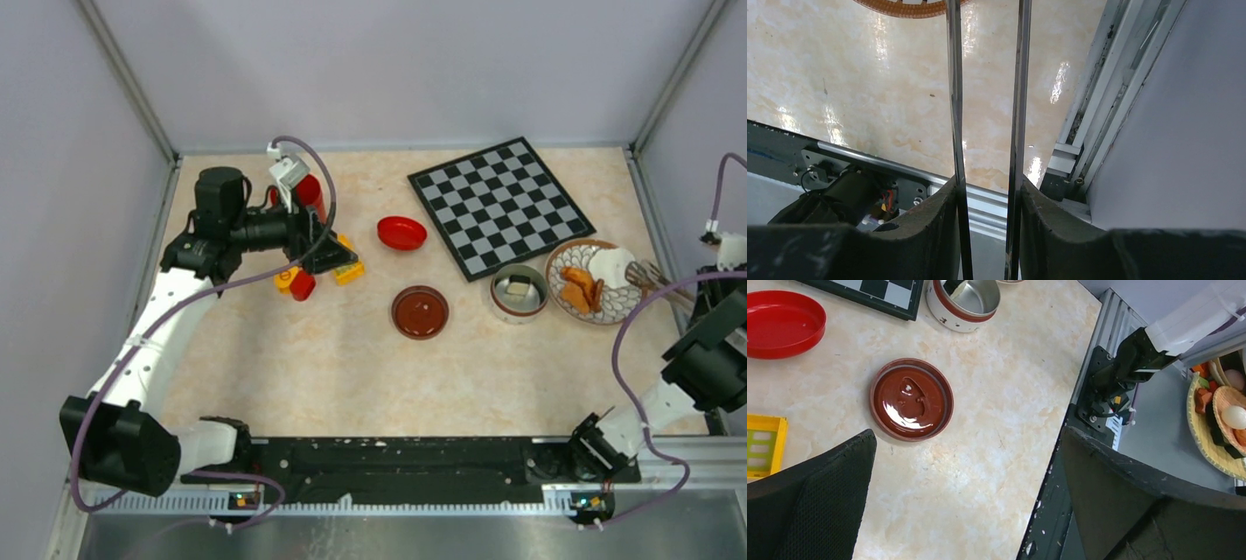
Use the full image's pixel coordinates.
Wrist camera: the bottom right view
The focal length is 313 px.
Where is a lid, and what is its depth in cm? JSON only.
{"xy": [911, 399], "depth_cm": 43.4}
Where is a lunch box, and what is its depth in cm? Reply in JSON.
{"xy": [947, 312], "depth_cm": 47.6}
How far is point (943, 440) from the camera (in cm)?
44.2
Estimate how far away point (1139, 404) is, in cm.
68.6
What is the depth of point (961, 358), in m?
0.50
